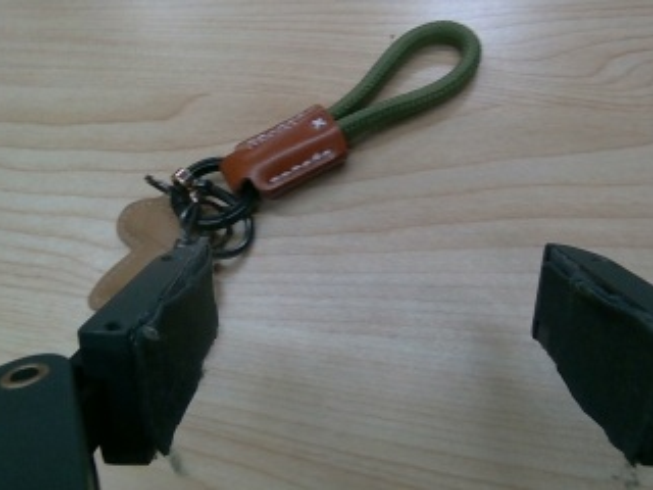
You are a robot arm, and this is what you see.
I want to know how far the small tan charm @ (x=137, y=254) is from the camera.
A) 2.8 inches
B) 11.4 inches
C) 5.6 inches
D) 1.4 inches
C) 5.6 inches
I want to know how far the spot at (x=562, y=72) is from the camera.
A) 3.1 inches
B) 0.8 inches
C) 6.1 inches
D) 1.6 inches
C) 6.1 inches
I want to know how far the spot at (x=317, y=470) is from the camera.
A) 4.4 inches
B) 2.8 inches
A) 4.4 inches
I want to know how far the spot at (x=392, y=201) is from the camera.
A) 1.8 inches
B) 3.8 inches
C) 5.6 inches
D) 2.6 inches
C) 5.6 inches
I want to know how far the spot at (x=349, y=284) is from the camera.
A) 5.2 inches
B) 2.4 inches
A) 5.2 inches
